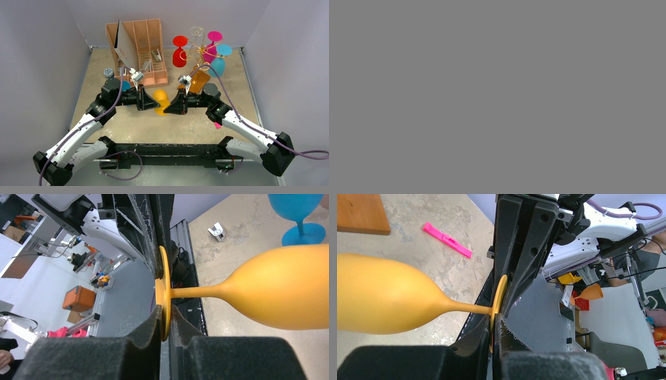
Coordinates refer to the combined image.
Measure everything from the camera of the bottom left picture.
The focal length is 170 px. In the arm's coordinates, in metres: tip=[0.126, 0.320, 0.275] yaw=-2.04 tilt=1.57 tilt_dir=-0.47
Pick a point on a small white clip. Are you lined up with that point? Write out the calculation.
Small white clip: at (216, 231)
Spot straight below the gripper: (256, 366)
Offset right in the image ≈ 0.016 m (measured parallel to the ground, though from here the point appears left of the landing spot)
Offset up in the image ≈ 0.378 m
Image right, in the arm's axes = (cos(yaw), sin(yaw)) = (cos(-2.04), sin(-2.04)) = (-0.452, -0.892)
Image up, in the arm's axes = (-sin(yaw), cos(yaw)) = (0.892, -0.452)
Move = offset right × image right + offset up × image up = 0.016 × (-0.452, -0.892) + 0.378 × (0.892, -0.452) = (0.330, -0.185) m
New position = tip + move = (0.126, 0.320) + (0.330, -0.185) = (0.456, 0.135) m
Length of the move = √(0.330² + (-0.185)²) = 0.378 m
Lined up (within 0.02 m)? 0.378 ≥ 0.02, so no
